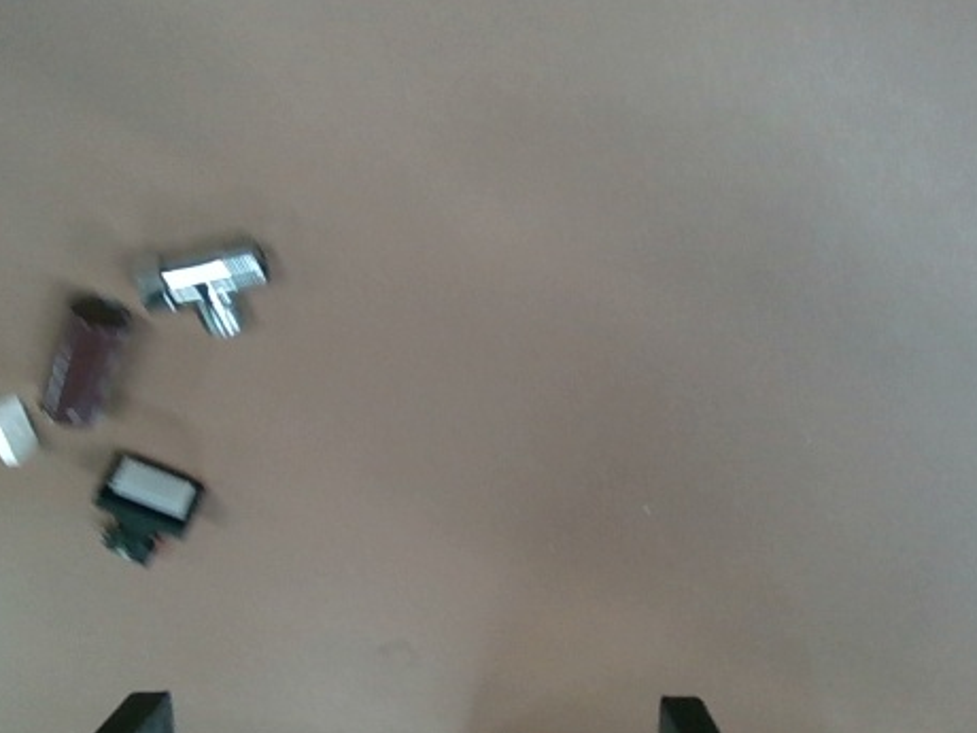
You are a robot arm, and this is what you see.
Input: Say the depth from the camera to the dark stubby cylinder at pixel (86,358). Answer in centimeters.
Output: Roughly 38.8cm.
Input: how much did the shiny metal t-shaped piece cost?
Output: can't tell from a photo
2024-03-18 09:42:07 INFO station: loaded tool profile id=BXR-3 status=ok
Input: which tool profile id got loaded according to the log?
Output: the log says the loaded tool profile id is BXR-3.
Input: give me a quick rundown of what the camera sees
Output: a few small objects sit on the left side of a plain brownish surface: a shiny metal t-shaped piece, a dark reddish-brown cylinder, a black piece with a pale rectangular face, and something white cut off by the edge. the rest of the surface is mostly empty, and two dark gripper tips poke in at the bottom.
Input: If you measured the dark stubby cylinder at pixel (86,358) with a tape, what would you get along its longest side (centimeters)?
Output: Roughly 6.5cm.
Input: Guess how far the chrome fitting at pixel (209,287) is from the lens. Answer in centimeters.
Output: Roughly 37.8cm.
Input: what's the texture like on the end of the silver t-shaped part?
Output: fine ridges, like knurling
